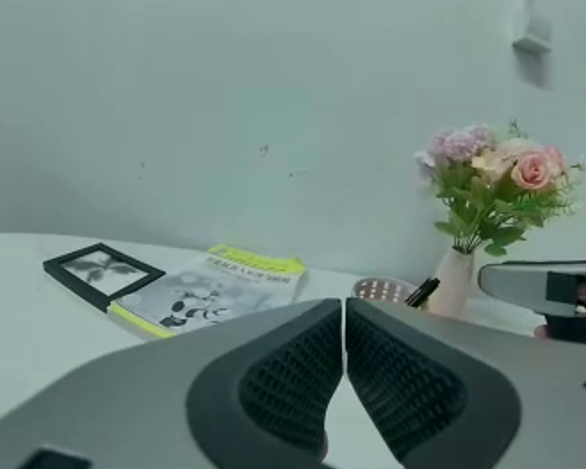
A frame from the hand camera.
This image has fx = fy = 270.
Looking through the camera, the spot at column 196, row 4 is about 41 centimeters away.
The camera's distance to the spot at column 287, row 93 comes out to 45 centimeters.
Comparing the spot at column 528, row 282 with the spot at column 426, row 115, the object at greater depth is the spot at column 426, row 115.
Along the camera's viewing axis, the spot at column 403, row 161 is 48 centimeters out.
Between the spot at column 102, row 59 and the spot at column 426, row 115, the distance is 70 centimeters.
In camera coordinates, the spot at column 276, row 115 has a depth of 47 centimeters.
